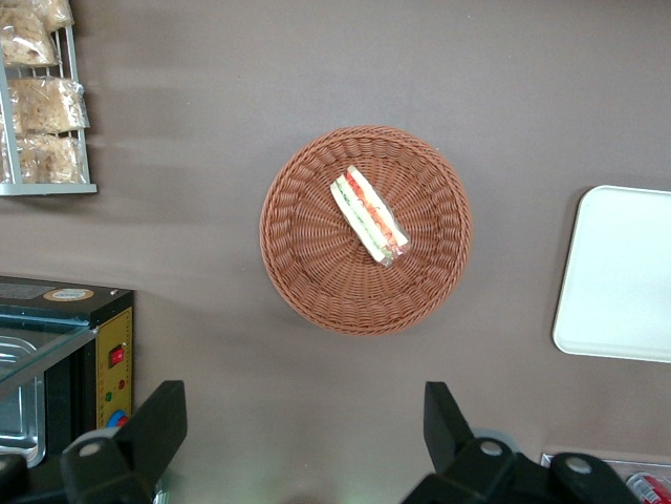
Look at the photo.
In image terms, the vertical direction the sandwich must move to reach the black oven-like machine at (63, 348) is down.
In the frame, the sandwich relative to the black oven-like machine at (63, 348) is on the right.
